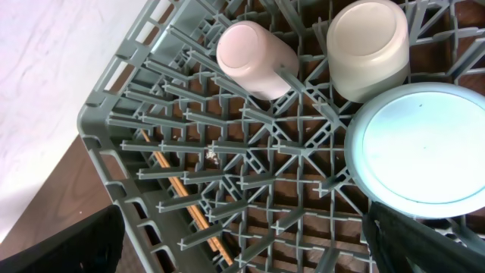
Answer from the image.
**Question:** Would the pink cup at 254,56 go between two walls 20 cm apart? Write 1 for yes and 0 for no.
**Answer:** 1

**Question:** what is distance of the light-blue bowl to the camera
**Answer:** The depth of the light-blue bowl is 17.6 cm.

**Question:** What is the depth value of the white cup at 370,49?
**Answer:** The camera is separated from the white cup at 370,49 by 18.8 cm.

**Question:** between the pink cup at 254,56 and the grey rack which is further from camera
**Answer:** Seen from the camera, of the pink cup at 254,56 and the grey rack the further one is the grey rack.

